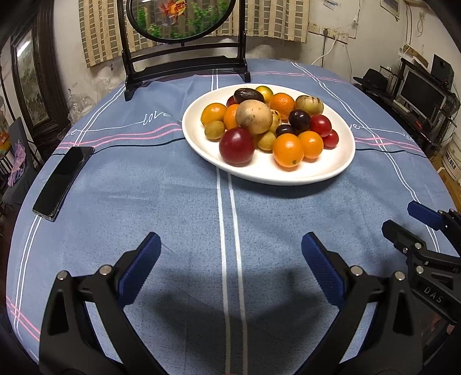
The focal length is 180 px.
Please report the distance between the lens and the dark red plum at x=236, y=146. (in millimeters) 187 mm.
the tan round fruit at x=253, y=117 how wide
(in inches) 1.7 in.
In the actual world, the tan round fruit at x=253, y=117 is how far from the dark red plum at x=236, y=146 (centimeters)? 4.1 cm.
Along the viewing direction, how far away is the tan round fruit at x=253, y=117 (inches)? 7.5 in.
